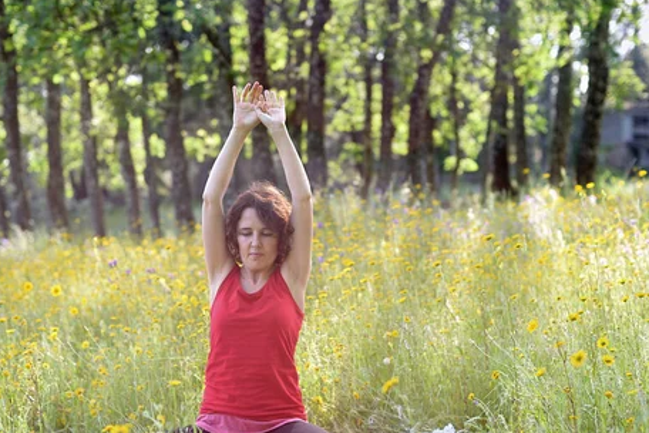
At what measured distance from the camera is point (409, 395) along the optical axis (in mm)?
4972

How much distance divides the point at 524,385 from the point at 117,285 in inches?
150

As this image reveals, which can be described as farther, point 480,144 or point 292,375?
point 480,144

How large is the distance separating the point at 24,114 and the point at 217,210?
20438 mm

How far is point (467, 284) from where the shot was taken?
5972 millimetres

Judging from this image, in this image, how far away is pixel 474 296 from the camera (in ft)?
18.5

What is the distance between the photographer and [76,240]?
41.4 ft

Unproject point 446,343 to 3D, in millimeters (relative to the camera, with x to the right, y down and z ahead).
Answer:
(692, 725, 5049)

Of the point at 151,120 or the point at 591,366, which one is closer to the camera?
the point at 591,366

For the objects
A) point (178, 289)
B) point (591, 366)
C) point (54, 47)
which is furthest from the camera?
point (54, 47)

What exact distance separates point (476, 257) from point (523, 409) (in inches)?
112

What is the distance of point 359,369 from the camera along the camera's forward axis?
514 centimetres

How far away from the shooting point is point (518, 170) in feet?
65.4

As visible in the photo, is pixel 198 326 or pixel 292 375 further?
pixel 198 326

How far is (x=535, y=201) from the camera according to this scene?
30.9 ft

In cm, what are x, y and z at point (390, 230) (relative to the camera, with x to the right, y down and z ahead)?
(59, 12, 798)

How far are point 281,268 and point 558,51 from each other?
1306 cm

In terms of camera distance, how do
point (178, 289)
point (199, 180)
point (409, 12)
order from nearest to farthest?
point (178, 289)
point (409, 12)
point (199, 180)

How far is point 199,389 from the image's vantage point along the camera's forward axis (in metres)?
5.12

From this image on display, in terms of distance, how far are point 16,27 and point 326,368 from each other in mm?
7784

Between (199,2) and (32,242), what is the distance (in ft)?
12.6

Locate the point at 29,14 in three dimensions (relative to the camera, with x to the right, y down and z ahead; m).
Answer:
(-3.37, -2.30, 10.06)

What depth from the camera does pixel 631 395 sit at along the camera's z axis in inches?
145
